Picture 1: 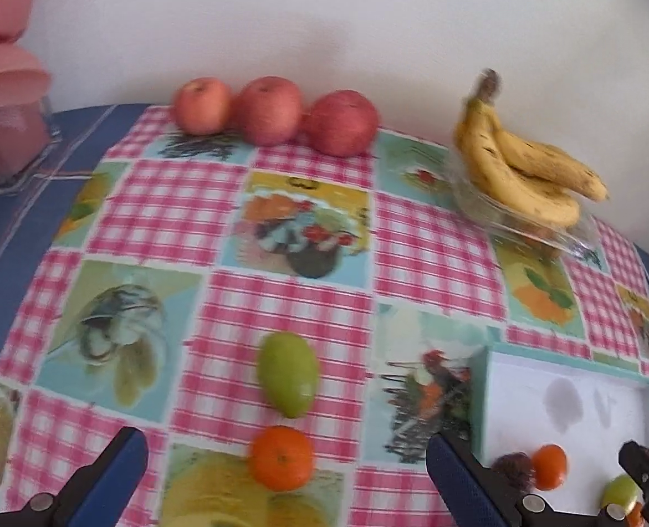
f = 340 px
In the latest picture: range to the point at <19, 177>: 28.1 cm
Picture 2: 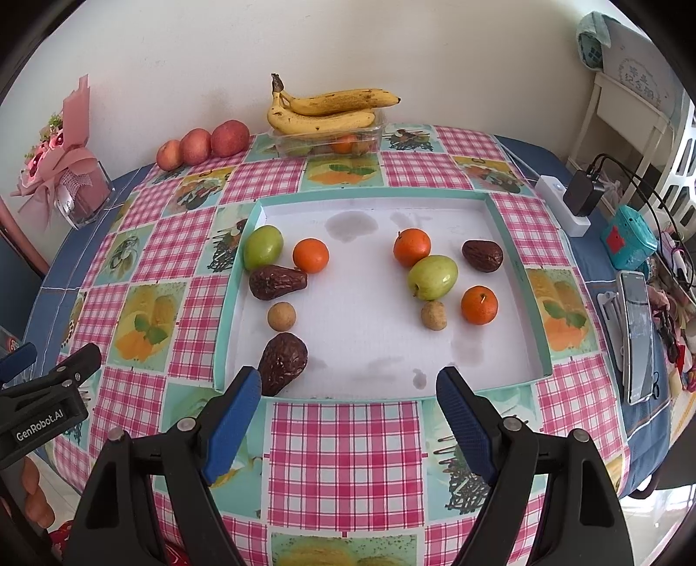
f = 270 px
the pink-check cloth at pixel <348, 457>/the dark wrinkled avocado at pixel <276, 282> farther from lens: The dark wrinkled avocado
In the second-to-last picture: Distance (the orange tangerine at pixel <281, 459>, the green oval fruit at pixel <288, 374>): 4.9 cm
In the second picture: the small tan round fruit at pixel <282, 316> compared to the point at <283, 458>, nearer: The point at <283, 458>
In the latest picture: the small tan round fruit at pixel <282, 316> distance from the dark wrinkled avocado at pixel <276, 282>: 3.6 cm
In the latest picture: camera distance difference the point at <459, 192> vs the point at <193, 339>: 4.4 cm
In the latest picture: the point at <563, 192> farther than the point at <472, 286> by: 7.3 cm
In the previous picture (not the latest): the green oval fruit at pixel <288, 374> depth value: 18.5 cm
